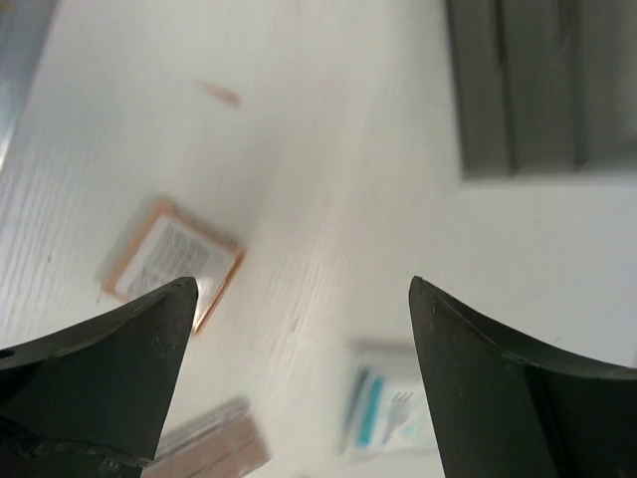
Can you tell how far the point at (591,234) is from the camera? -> That's 0.402 meters.
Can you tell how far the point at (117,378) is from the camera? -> That's 0.092 meters.
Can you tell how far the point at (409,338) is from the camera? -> That's 0.336 meters.
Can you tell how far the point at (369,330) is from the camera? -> That's 0.322 meters.
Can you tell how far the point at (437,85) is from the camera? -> That's 0.317 meters.
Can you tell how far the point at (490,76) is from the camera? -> That's 0.305 meters.
